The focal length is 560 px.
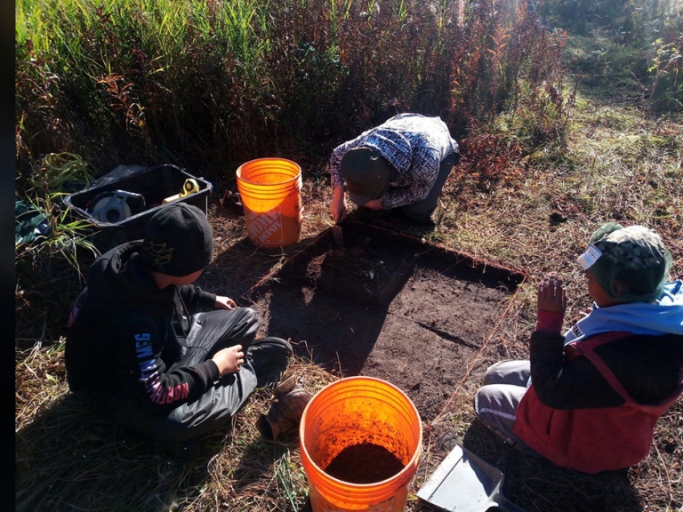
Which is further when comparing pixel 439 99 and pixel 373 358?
pixel 439 99

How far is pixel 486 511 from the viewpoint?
237 cm

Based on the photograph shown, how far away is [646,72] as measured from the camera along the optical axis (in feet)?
22.0

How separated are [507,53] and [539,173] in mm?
1842

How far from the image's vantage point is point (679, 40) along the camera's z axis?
6.44 m

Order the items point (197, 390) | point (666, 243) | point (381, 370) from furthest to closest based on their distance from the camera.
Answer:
point (666, 243) > point (381, 370) > point (197, 390)

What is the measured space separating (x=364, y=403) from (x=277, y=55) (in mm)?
3504

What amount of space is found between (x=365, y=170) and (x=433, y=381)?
55.9 inches

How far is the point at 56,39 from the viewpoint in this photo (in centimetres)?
437

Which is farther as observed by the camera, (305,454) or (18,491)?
(18,491)

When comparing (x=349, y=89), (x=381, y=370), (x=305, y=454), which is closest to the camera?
(x=305, y=454)

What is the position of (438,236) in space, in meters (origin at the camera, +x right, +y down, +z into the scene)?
(0.75, -0.15, 4.27)

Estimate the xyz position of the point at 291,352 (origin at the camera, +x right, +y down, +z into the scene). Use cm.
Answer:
(-29, 56, 324)

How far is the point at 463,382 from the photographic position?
3120 millimetres

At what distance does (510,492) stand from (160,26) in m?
4.30

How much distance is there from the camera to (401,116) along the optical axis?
458cm

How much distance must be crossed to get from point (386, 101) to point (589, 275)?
150 inches

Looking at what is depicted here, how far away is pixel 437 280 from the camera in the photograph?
12.9 ft

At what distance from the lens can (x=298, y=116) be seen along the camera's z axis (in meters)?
5.15

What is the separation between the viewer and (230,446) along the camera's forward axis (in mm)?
2733

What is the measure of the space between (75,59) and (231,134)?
1.28 m

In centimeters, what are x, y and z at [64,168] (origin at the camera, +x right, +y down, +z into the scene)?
(-197, -62, 404)

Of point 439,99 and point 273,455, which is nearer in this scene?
point 273,455
